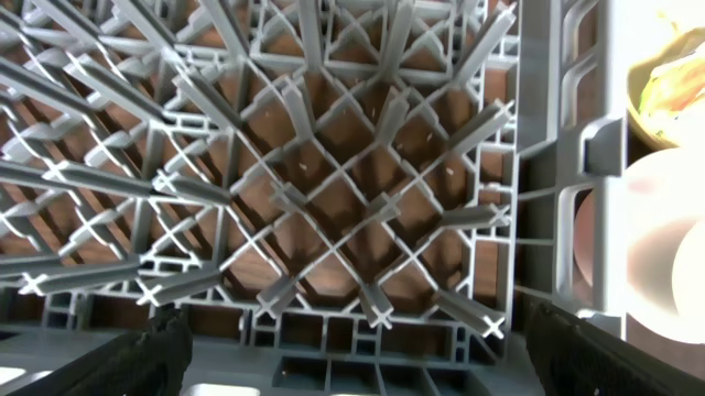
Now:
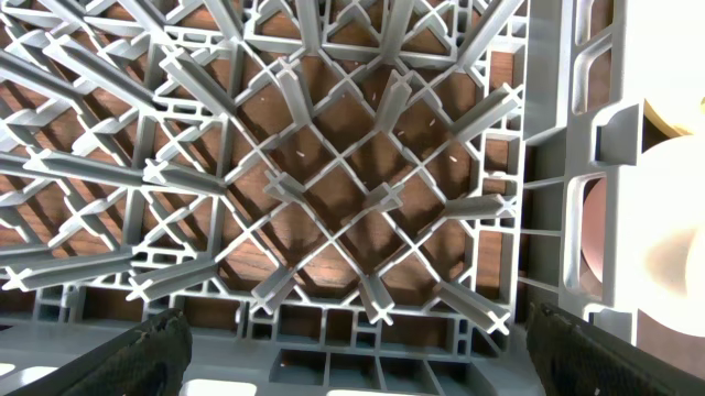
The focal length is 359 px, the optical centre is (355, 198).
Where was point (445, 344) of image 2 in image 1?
[443, 352]
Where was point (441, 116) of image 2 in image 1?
[437, 130]
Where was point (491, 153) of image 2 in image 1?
[486, 166]
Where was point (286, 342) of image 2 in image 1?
[288, 350]
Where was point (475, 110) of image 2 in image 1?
[470, 124]
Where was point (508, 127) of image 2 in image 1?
[502, 140]
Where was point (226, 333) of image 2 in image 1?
[229, 341]
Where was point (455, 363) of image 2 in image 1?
[453, 371]
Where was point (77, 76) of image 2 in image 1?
[91, 92]
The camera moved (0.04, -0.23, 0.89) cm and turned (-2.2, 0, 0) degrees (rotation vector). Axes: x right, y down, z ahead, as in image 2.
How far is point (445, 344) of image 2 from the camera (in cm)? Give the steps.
In image 1: (443, 352)
Lens distortion: small
With the camera's turn undone = (443, 352) rotated by (2.2, 0, 0) degrees = (442, 336)
Shift in y = 336 − 344 = -8 px, too small to triangulate
Estimated depth ≈ 25.2 cm
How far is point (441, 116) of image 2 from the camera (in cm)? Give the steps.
In image 1: (437, 130)
Lens distortion: small
With the camera's turn undone = (437, 130) rotated by (2.2, 0, 0) degrees = (438, 116)
Shift in x = 438 − 441 = -3 px, too small to triangulate
Estimated depth ≈ 24.9 cm
